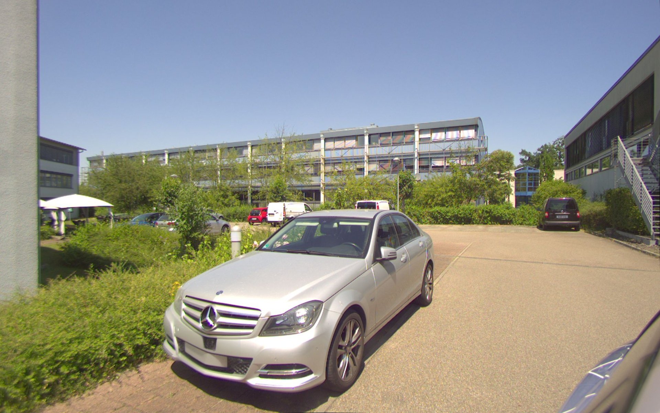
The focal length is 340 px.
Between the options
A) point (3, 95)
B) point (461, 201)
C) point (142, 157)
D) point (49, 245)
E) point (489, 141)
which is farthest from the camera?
point (142, 157)

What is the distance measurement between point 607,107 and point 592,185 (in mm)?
7763

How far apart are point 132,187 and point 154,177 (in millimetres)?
4767

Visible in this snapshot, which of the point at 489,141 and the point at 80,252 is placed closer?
the point at 80,252

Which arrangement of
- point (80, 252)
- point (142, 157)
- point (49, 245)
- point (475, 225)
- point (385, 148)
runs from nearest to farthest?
1. point (80, 252)
2. point (49, 245)
3. point (475, 225)
4. point (385, 148)
5. point (142, 157)

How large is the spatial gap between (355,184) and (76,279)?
21890mm

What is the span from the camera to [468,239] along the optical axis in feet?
50.3

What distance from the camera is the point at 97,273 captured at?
14.5 m

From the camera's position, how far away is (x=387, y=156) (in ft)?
131

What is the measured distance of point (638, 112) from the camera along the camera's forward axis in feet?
67.3

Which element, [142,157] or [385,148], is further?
[142,157]

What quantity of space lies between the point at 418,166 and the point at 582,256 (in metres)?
28.5

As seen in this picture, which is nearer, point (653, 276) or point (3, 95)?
point (3, 95)

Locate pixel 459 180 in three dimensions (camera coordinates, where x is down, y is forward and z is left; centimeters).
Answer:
(-163, 2629, -1034)

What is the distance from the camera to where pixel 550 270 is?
779cm

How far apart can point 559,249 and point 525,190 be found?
199ft

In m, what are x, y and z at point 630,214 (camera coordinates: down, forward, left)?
(0.50, 14.14, -12.65)

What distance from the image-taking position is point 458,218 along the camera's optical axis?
25309 millimetres

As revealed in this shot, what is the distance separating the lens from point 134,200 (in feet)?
154

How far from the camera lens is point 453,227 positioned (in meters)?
21.6

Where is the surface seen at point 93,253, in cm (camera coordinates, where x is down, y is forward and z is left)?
(222, 1539, 1047)

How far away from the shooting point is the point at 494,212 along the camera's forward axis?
24081 mm

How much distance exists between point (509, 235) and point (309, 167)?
3106 cm
